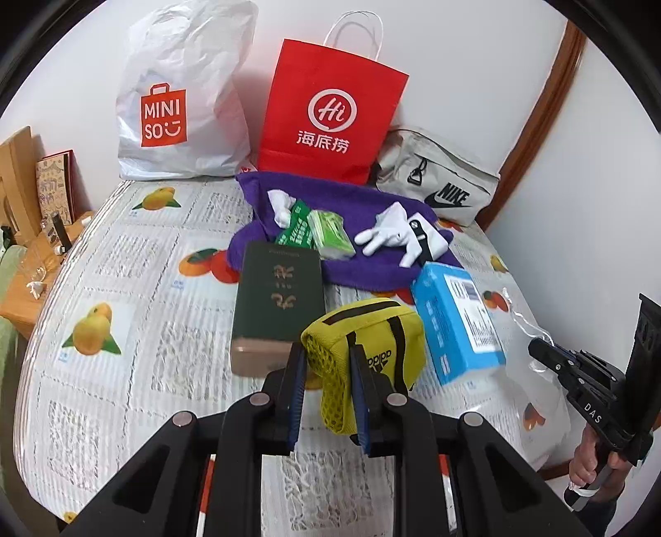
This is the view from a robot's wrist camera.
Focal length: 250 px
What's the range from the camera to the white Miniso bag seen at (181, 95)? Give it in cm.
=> 23.6 cm.
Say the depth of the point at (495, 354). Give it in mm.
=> 254 mm.
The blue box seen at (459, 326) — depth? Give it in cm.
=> 26.4 cm.
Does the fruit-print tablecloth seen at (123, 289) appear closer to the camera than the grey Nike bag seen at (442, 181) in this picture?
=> Yes.
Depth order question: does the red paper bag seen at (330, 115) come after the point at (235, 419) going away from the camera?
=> Yes.
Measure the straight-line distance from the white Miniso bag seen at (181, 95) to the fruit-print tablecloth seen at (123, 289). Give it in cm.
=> 27.4 cm.
